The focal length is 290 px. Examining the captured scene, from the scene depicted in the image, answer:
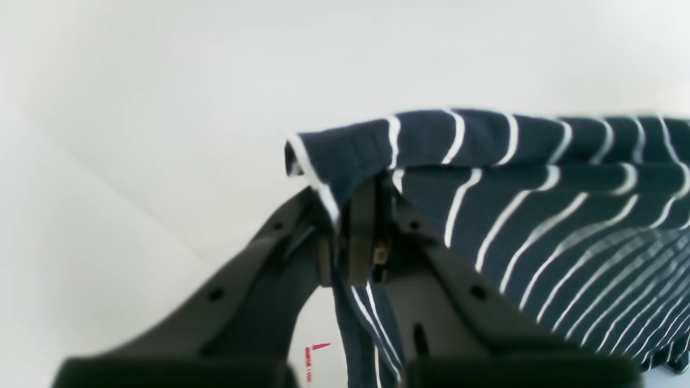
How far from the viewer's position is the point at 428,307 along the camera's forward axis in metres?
0.07

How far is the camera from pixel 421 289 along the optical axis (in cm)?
7.5

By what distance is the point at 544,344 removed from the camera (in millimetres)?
52

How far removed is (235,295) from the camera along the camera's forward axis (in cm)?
6.3

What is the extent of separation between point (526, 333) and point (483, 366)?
19 millimetres

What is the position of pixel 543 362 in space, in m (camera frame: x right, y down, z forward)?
(0.027, 0.023, 0.041)

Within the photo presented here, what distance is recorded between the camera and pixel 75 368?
0.138 ft

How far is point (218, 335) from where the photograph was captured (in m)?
0.05

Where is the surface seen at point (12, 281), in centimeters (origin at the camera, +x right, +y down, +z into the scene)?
(-49.5, 12.4, 41.8)

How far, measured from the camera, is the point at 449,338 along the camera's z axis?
6.3 centimetres

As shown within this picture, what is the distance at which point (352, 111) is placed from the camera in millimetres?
538

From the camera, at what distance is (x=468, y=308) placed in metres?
0.06

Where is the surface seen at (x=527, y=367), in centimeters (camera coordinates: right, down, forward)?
(2.5, 2.4, 4.1)
